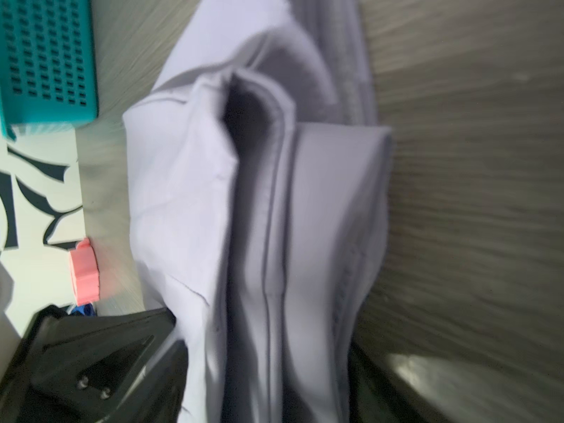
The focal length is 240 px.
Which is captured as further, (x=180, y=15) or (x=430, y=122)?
(x=180, y=15)

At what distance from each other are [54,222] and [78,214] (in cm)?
5.2

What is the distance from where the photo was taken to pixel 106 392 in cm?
16.1

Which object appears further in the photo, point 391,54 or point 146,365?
point 146,365

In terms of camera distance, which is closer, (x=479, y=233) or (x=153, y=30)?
(x=479, y=233)

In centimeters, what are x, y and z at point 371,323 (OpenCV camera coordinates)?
(3.2, 3.8, 8.9)

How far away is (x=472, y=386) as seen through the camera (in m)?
0.071

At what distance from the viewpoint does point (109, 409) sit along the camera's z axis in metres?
0.161

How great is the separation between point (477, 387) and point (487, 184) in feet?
0.173

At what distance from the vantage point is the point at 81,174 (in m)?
0.512

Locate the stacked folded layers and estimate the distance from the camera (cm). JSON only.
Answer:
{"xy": [270, 256], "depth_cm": 7.7}

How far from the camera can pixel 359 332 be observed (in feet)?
0.302

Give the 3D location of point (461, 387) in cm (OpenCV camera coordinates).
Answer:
(5.2, 4.8, 7.3)

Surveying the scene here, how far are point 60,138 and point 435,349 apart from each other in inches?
31.19

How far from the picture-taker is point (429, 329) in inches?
3.02

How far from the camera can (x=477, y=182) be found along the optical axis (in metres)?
0.066

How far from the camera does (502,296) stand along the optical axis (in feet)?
0.214
